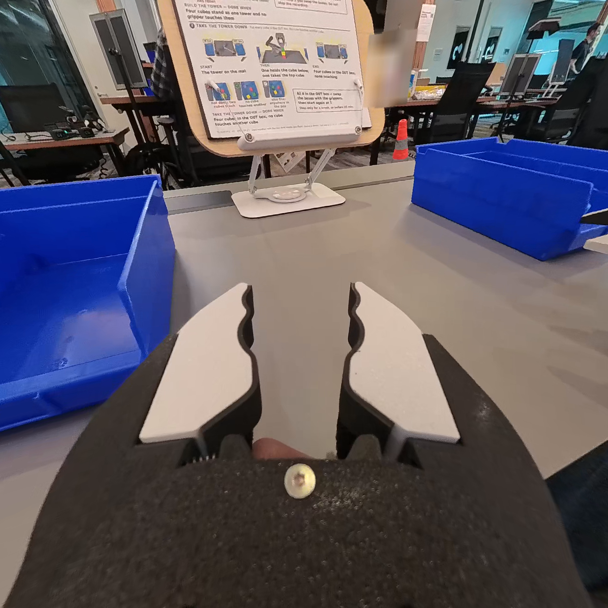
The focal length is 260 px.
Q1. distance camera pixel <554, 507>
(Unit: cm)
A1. Pixel <554, 507> sits about 5.0 centimetres away.

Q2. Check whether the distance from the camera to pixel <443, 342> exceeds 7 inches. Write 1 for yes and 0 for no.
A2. 1

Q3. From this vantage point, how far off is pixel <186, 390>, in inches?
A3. 2.8 inches.

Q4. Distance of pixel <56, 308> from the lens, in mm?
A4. About 291 millimetres from the camera.

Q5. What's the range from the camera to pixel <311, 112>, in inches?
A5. About 16.5 inches from the camera.

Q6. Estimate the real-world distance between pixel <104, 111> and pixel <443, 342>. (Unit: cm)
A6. It comes to 578.0 centimetres.

